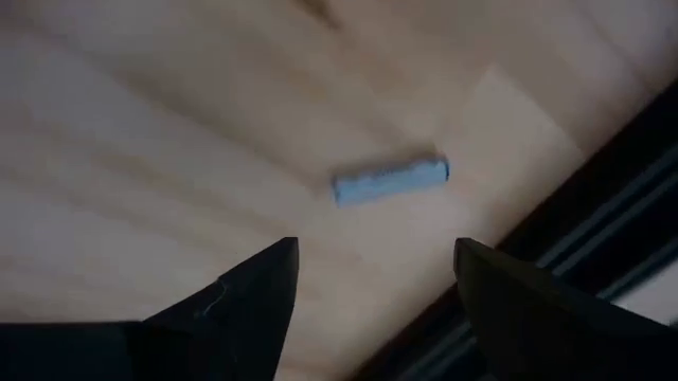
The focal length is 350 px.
Depth reading at the black frame rail? Report lengths in cm.
=> ~16.2cm
Where's the black frame rail relative to the claw, left or right?
=> right
What left/right and up/down correction puts the silvery battery dead ahead of the jaws? Report lengths in cm.
=> right by 0.9cm and up by 1.3cm
In the picture from the camera on the wrist, what's the up/down difference between the black frame rail and the gripper's direction line? Report lengths in cm.
=> down by 3.3cm
How far is the silvery battery beyond where the jaws currently end, along the gripper axis? Report lengths in cm.
=> ~3.2cm
